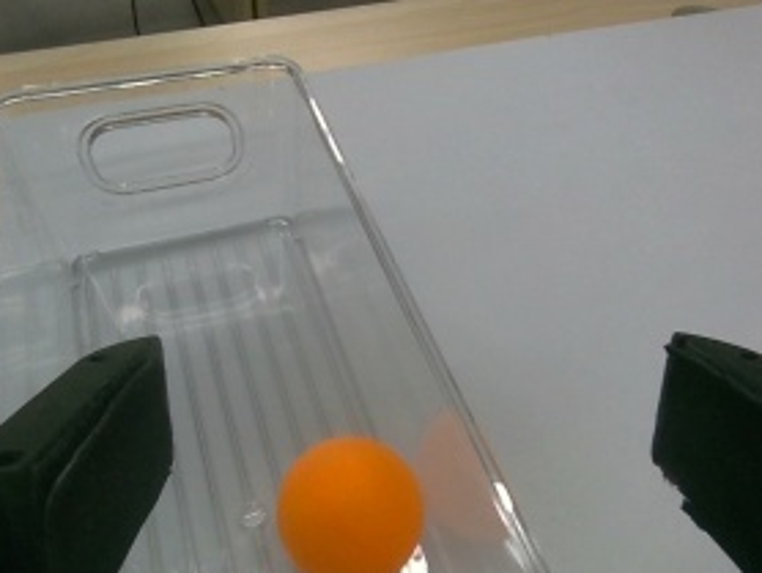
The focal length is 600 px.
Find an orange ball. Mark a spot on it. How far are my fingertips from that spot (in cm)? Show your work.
Where the fingertips would meet: at (404, 368), depth ≈ 11.4 cm
Orange ball: at (352, 497), depth ≈ 15.3 cm
Ahead = object depth − fingertip depth = 15.3 − 11.4 = 3.9 cm
Right of the fingertips ≈ -1.0 cm
Down from the fingertips ≈ 3.6 cm
Distance = √(ahead² + right² + down²) = √(3.9² + (-1.0)² + 3.6²) = 5.4 cm
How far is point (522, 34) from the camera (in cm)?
39.8
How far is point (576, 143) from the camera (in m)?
0.30
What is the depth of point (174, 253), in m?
0.24
